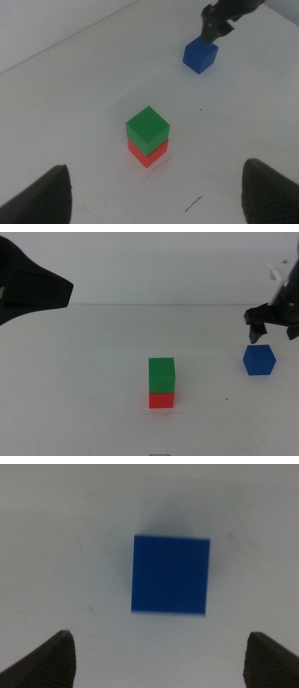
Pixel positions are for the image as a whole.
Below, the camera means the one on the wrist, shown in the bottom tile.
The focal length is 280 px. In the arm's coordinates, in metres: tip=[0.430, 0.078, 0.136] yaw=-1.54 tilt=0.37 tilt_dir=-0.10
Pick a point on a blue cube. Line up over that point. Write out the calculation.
Blue cube: at (171, 575)
Going straight down, the gripper lands at: (145, 616)
Offset right in the image ≈ 0.014 m
Offset up in the image ≈ 0.035 m
Image right, in the arm's axes = (cos(yaw), sin(yaw)) = (cos(-1.54), sin(-1.54)) = (0.031, -1.000)
Image up, in the arm's axes = (-sin(yaw), cos(yaw)) = (1.000, 0.031)
Move = offset right × image right + offset up × image up = 0.014 × (0.031, -1.000) + 0.035 × (1.000, 0.031) = (0.035, -0.013) m
Target = tip + move = (0.430, 0.078) + (0.035, -0.013) = (0.465, 0.065) m
Distance to move = √(0.035² + (-0.013)²) = 0.037 m
Lined up before moving (within 0.02 m)? 0.037 ≥ 0.02, so no
